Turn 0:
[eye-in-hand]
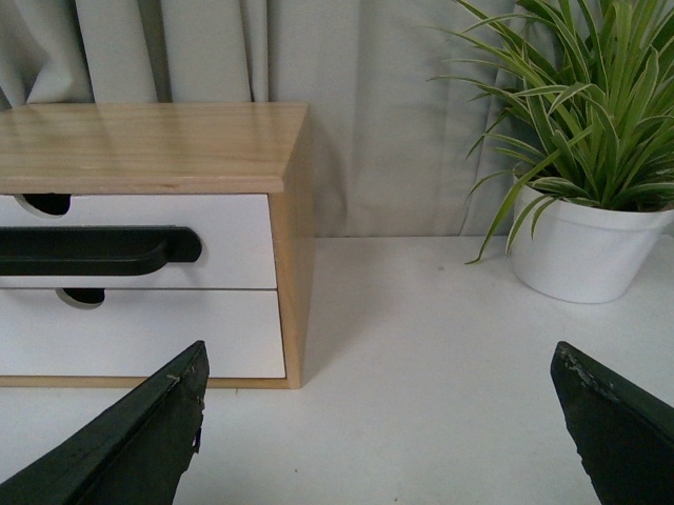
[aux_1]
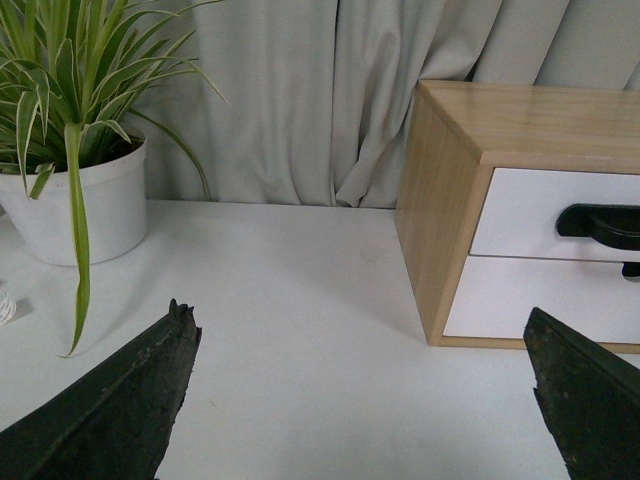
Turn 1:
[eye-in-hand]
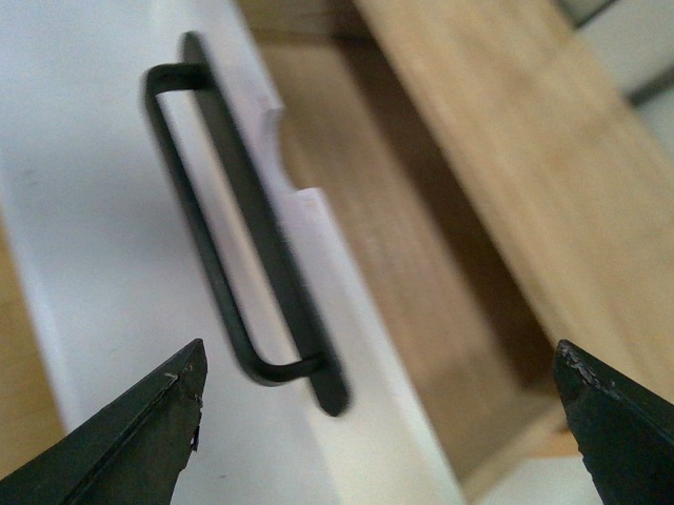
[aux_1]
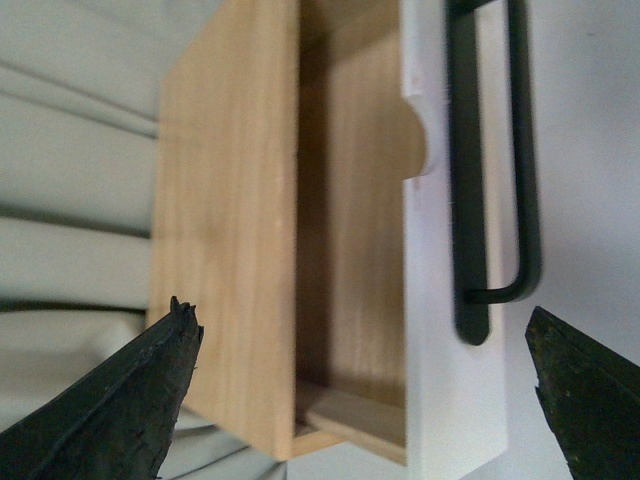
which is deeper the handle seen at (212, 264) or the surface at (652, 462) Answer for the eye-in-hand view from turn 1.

the handle seen at (212, 264)

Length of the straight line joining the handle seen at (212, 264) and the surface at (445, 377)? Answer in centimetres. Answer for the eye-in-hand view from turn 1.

16.2cm

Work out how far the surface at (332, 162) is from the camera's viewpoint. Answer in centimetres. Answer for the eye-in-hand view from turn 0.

58.7cm

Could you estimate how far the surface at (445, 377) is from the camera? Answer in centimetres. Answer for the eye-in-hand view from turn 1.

25.8cm

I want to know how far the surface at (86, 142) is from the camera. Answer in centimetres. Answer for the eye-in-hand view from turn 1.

34.8cm

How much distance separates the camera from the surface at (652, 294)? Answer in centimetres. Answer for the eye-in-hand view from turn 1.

25.3cm

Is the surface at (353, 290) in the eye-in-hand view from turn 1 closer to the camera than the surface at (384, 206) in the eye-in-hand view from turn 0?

yep

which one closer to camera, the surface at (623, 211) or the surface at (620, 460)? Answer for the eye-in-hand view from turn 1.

the surface at (620, 460)

